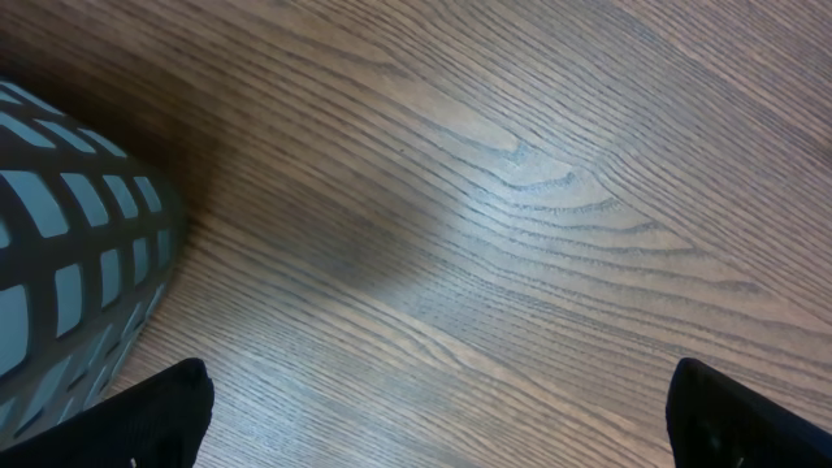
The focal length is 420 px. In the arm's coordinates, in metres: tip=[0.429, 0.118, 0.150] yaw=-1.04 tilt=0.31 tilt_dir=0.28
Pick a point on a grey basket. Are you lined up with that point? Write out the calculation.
Grey basket: pixel (91, 208)
Spot straight below the gripper: (395, 251)
Error right in the image ≈ -0.102 m
Error up in the image ≈ 0.036 m
Image right, in the arm's axes = (cos(yaw), sin(yaw)) = (cos(-1.04), sin(-1.04)) = (0.506, -0.862)
Image up, in the arm's axes = (-sin(yaw), cos(yaw)) = (0.862, 0.506)
Move = error right × image right + error up × image up = -0.102 × (0.506, -0.862) + 0.036 × (0.862, 0.506) = (-0.021, 0.106) m
New position = tip + move = (0.429, 0.118) + (-0.021, 0.106) = (0.408, 0.224) m
Distance to move = √((-0.021)² + 0.106²) = 0.108 m
Lined up (within 0.02 m)? 0.108 ≥ 0.02, so no
